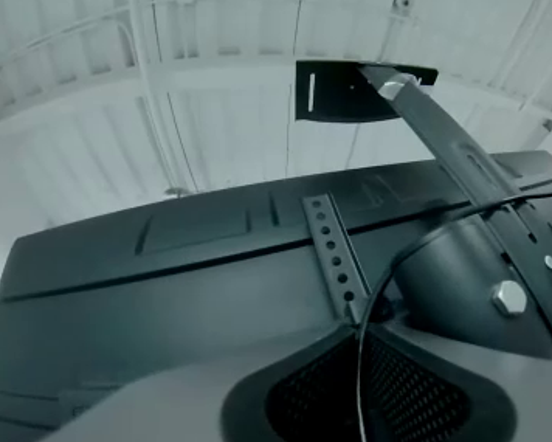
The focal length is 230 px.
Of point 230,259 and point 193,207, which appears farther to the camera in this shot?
point 193,207

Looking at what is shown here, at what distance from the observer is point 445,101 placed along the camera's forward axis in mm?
1440

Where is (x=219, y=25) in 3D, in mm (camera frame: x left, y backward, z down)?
(368, -1060, -1000)

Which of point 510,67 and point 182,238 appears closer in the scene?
point 182,238

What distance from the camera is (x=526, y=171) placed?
0.906 feet

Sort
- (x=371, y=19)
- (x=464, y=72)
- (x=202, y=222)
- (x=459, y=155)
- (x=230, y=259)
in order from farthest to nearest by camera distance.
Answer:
(x=464, y=72), (x=371, y=19), (x=202, y=222), (x=230, y=259), (x=459, y=155)

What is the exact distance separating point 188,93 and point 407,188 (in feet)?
4.863

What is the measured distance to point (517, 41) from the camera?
933 millimetres

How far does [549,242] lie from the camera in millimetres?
95

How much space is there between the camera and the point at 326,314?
0.605 feet

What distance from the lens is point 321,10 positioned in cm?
100.8

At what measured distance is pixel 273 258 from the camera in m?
0.232

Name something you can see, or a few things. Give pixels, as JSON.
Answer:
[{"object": "thin black cable", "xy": [360, 376]}]

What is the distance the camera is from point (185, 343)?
0.189 m

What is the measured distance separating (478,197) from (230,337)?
0.749 feet

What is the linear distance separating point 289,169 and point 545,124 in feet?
11.762

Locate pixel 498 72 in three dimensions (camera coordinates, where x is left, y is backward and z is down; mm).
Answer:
(-1839, -1201, -1370)

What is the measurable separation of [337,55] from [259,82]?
1.709 ft
